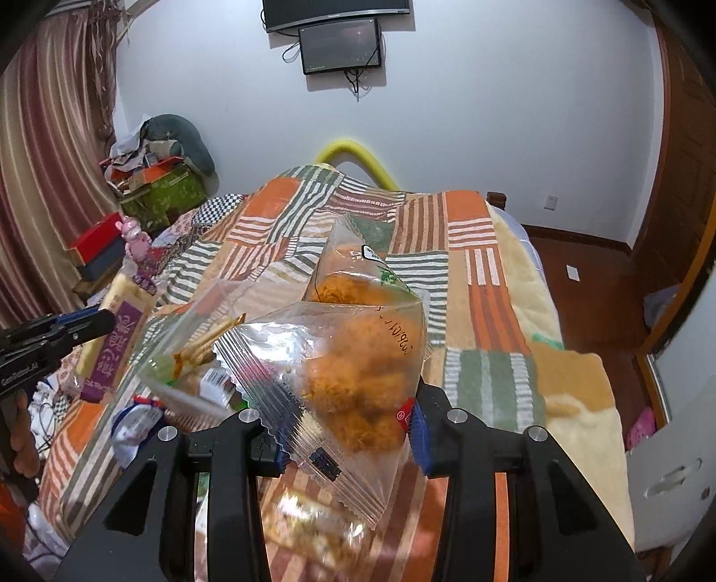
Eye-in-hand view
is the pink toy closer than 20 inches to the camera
nope
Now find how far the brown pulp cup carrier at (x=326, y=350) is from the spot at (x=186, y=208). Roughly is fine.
I can't spot any brown pulp cup carrier.
